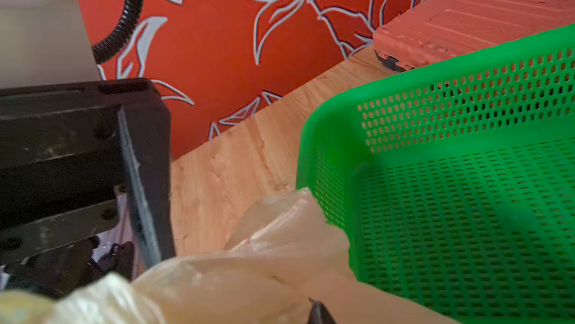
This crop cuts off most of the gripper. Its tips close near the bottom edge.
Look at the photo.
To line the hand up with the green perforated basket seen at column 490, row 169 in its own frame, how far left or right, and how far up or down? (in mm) 256 millimetres to the right, 68 millimetres down
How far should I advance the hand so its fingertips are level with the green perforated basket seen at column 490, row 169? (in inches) Around 8.6 inches
